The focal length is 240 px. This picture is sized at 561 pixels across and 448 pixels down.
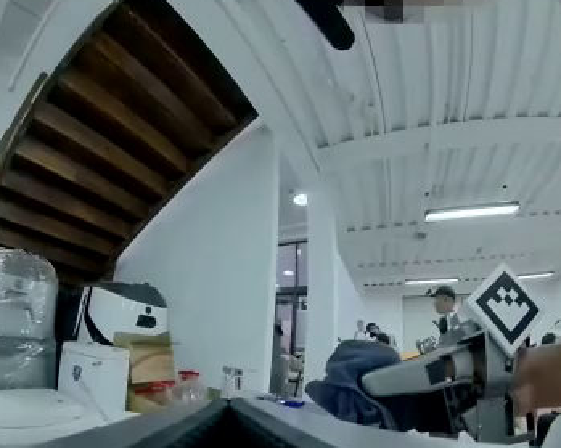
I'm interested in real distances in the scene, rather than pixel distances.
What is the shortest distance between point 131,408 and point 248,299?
2.914 feet

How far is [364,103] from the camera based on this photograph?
1.978m

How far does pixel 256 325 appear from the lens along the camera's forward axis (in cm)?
131.4

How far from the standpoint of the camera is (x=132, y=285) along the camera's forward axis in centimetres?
129.2

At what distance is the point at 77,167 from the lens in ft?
4.641

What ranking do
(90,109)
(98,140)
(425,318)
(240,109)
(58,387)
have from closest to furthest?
1. (58,387)
2. (90,109)
3. (98,140)
4. (240,109)
5. (425,318)

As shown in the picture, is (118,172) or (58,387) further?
(118,172)

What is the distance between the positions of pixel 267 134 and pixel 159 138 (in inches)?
33.23

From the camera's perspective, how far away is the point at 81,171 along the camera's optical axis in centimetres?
143.6

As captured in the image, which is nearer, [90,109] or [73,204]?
[90,109]

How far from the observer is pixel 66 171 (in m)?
1.331

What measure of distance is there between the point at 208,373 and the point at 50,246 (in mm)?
1820

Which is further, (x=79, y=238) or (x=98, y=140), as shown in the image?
(x=79, y=238)

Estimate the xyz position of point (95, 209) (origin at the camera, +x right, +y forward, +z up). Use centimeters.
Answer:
(-151.7, 169.1, 19.4)

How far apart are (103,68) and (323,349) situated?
257.4 cm

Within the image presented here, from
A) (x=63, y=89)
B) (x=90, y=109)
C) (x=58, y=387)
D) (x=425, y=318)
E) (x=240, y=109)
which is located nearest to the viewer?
(x=58, y=387)

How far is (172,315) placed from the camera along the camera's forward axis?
1.542m

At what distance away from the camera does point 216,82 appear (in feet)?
5.577

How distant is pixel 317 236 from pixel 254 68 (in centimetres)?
151.5

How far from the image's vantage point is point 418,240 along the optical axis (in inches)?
129.61

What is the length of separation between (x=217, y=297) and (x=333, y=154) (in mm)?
1704

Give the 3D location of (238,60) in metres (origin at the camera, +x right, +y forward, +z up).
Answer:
(-0.209, 1.399, 1.011)

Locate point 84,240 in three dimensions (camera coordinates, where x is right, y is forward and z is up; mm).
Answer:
(-1717, 1726, -64)
